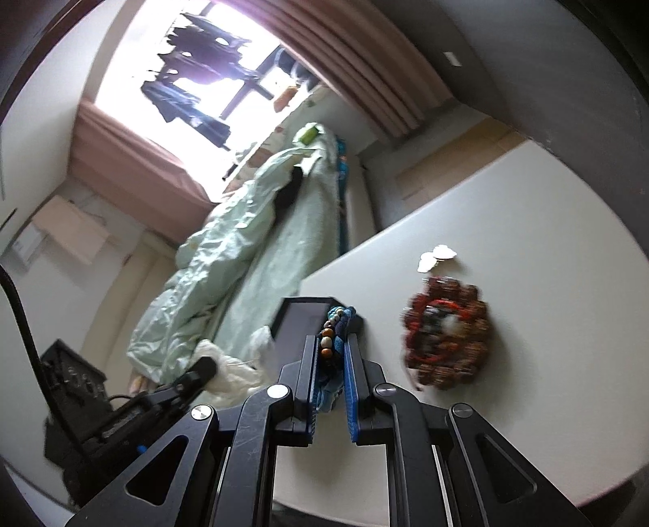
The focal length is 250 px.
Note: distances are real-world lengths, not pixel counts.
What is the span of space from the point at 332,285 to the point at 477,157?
0.962 meters

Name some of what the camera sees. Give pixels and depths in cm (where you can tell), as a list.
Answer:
- blue cord bracelet (339, 324)
- box (300, 320): 30.0 cm
- white table (527, 227): 17.7 cm
- bed (259, 264): 68.3 cm

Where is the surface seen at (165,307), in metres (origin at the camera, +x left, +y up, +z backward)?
(0.886, -0.152, -1.154)

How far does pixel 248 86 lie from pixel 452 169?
217.8 centimetres

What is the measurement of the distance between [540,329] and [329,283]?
0.290 metres

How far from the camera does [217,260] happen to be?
759 mm

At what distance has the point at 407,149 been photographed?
4.326 ft

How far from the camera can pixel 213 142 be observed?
1.825 meters

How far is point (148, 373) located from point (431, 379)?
139.7 centimetres

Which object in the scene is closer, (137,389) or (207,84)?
(137,389)

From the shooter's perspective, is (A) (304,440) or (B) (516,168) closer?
(A) (304,440)

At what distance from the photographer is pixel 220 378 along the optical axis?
0.572 ft

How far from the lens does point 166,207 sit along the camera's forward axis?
5.753 feet

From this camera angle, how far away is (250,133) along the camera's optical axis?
7.119ft

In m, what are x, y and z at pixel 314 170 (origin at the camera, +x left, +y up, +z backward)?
(0.048, 0.395, -0.852)

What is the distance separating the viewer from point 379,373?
9.0 centimetres

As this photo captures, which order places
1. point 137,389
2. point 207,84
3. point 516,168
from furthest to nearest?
point 207,84
point 137,389
point 516,168

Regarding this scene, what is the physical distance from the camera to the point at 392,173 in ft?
4.261
